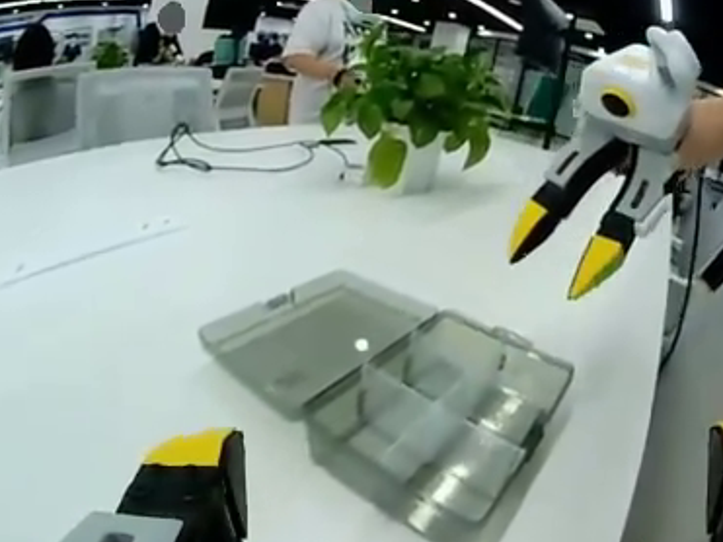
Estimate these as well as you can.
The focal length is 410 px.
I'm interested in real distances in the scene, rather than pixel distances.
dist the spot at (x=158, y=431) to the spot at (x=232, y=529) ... 19.5 centimetres
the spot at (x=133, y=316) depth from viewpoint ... 33.8 centimetres
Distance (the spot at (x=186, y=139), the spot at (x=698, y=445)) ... 115.2 centimetres
